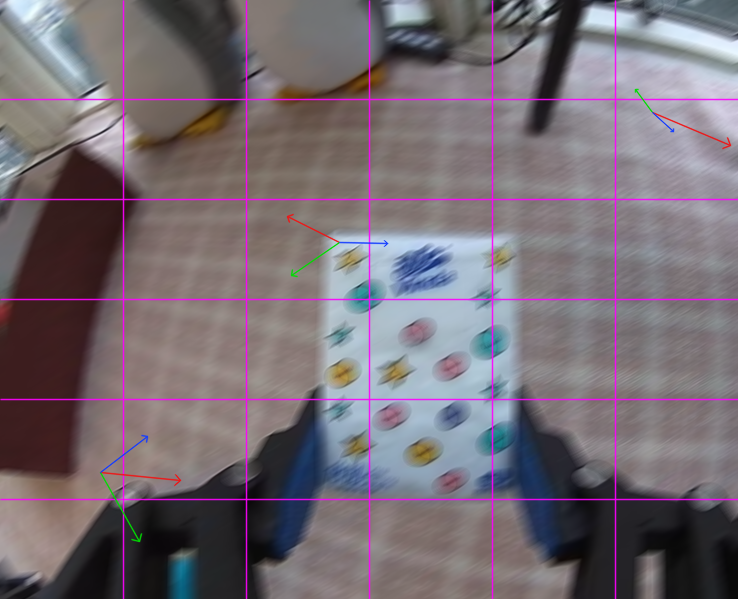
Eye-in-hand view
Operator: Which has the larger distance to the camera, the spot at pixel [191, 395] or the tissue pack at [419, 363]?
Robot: The spot at pixel [191, 395]
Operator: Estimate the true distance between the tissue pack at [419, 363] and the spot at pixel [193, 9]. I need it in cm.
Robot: Approx. 37.4 centimetres
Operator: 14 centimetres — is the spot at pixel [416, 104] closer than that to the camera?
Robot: No
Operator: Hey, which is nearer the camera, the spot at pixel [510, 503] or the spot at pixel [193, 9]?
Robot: The spot at pixel [510, 503]
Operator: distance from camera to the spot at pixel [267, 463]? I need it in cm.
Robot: Approx. 8.5 centimetres
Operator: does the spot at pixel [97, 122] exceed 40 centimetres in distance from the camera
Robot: Yes
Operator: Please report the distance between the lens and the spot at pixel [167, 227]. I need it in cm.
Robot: Approx. 33.5 centimetres
